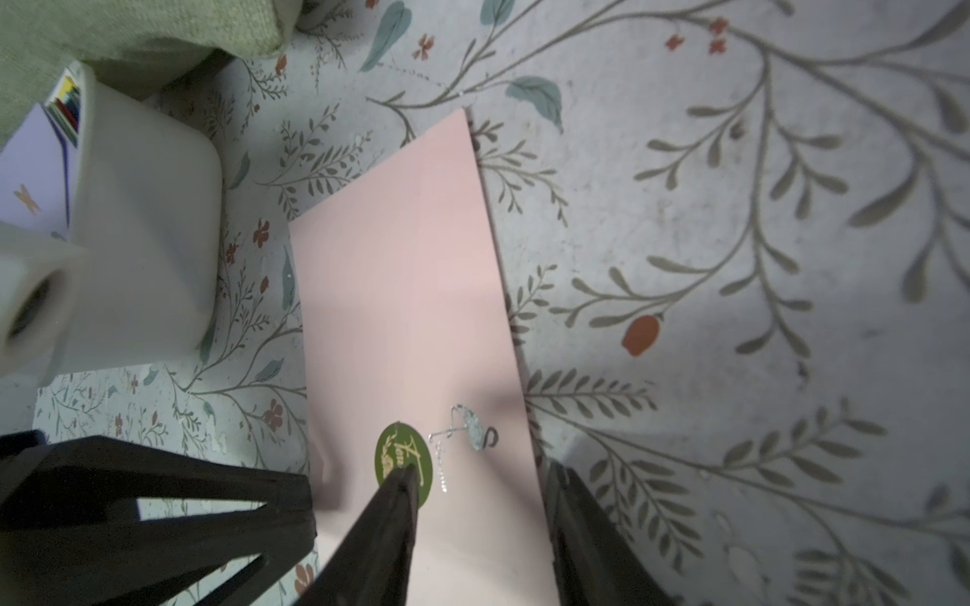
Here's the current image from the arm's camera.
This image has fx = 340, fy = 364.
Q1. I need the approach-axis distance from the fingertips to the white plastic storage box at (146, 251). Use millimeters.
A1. 103

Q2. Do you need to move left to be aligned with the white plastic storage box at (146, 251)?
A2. Yep.

